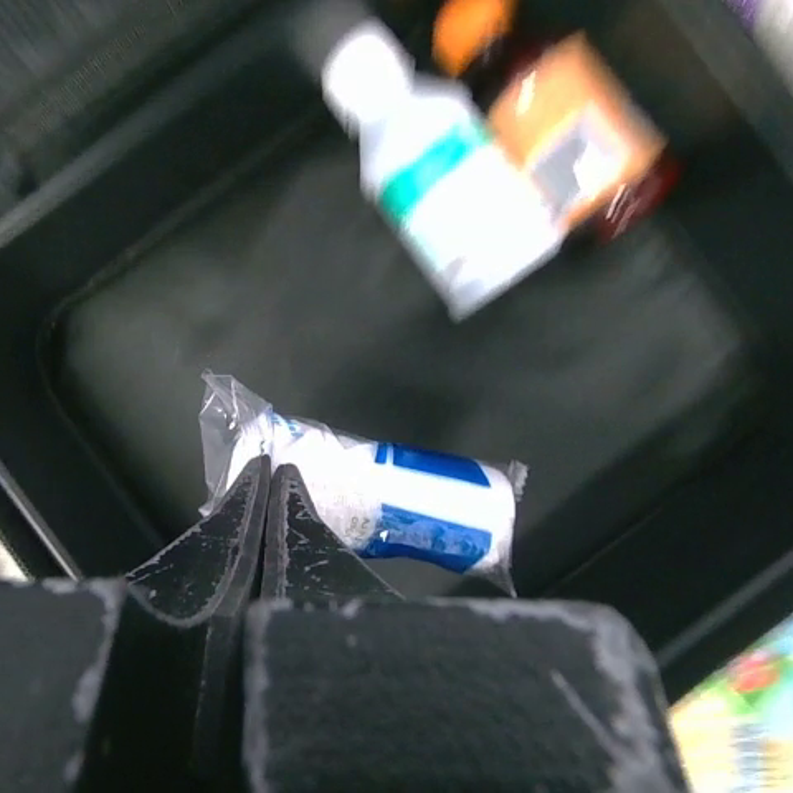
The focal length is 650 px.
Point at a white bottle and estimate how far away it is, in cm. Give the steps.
Pixel: (478, 227)
Edges: (343, 38), (514, 281)
Size in the image = √((514 − 343)² + (281 − 38)²) = 297 px
Real size ≈ 10.1 cm
Distance = focal length × real size ÷ size in the image = 650 × 10.1 ÷ 297 = 22.1 cm
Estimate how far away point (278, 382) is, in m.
0.257
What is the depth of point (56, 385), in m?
0.254
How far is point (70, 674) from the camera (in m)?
0.031
